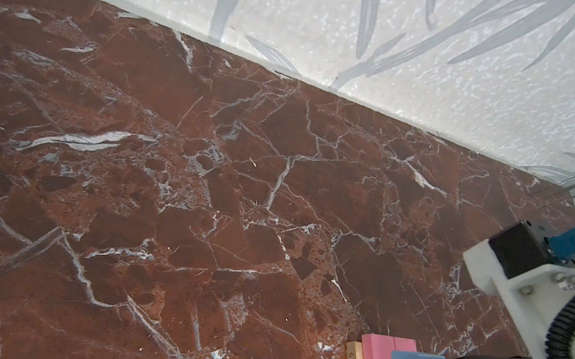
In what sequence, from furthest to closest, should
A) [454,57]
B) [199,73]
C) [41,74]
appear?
[454,57]
[199,73]
[41,74]

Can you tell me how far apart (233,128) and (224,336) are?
8.80 inches

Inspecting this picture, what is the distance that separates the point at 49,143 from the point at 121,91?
0.093m

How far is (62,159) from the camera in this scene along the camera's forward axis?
269 millimetres

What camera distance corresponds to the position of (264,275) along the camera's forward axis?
31.6 centimetres

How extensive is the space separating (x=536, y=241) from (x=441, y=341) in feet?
0.772

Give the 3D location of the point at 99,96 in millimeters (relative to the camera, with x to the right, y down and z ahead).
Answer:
(-199, -81, 318)

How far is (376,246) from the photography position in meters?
0.409

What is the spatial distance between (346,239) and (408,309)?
0.355 feet

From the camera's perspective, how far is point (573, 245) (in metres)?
0.203

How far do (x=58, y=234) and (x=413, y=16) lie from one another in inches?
19.21

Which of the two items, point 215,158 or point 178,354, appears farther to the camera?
point 215,158

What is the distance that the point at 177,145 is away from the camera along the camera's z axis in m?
0.336

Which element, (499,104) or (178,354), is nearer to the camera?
(178,354)

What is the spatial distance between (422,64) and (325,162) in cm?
22.6

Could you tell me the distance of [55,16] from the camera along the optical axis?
33.7 cm

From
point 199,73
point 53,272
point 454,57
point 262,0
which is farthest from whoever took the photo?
point 454,57

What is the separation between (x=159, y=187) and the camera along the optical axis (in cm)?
30.4

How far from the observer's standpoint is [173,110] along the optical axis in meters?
0.356

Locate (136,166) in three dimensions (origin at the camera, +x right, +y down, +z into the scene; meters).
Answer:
(-0.154, -0.012, 0.302)

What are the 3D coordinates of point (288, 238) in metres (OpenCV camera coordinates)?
(-0.001, 0.064, 0.351)

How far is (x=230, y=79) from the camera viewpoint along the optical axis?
0.420 meters

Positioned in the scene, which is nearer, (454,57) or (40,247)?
(40,247)
